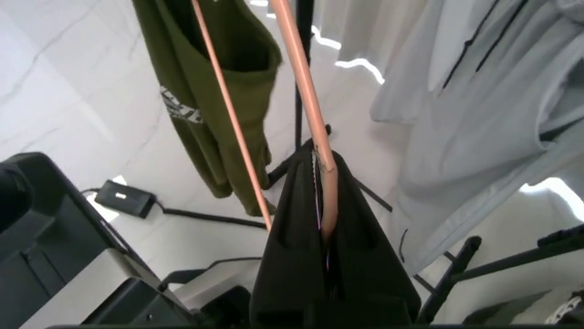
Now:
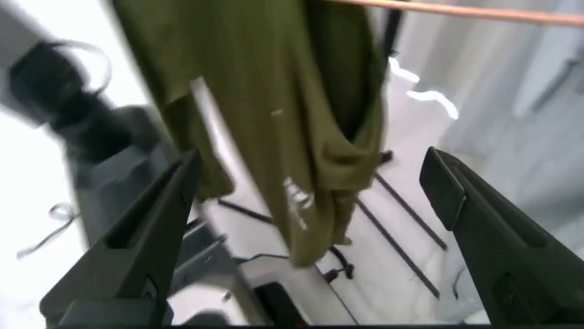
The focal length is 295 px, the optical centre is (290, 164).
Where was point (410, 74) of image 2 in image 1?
[333, 42]
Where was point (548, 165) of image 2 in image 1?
[461, 142]
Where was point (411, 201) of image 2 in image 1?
[353, 171]
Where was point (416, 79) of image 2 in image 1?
[339, 46]
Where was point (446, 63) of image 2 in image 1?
[366, 29]
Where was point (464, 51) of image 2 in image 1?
[380, 15]
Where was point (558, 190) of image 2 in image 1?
[471, 166]
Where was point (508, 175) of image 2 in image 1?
[430, 148]
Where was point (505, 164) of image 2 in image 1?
[427, 138]
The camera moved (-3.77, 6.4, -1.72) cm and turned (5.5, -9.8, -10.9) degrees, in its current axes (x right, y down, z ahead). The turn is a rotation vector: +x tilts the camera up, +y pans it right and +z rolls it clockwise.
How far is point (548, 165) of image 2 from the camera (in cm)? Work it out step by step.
Same point in image 1: (461, 142)
Lens distortion: small
Corrected for the turn = (461, 142) rotated by (-5.5, 9.8, 10.9) degrees = (535, 211)
Parallax in y = 211 - 165 = 46 px
Pixels from centre = 211 - 164 = 47 px
Depth = (focal length * move down - pixels from centre * move ahead) / parallax = (295 * 6.4 - 47 * (-1.72)) / 46 = (1888 - (-80.84)) / 46 = 1968.84 / 46 = 42.8 cm
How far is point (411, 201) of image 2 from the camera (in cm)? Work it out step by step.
Same point in image 1: (353, 171)
Lens distortion: small
Corrected for the turn = (353, 171) rotated by (-5.5, 9.8, 10.9) degrees = (403, 218)
Parallax in y = 218 - 201 = 17 px
Pixels from centre = 218 - 164 = 54 px
Depth = (focal length * move down - pixels from centre * move ahead) / parallax = (295 * 6.4 - 54 * (-1.72)) / 17 = (1888 - (-92.88)) / 17 = 1980.88 / 17 = 116.5 cm
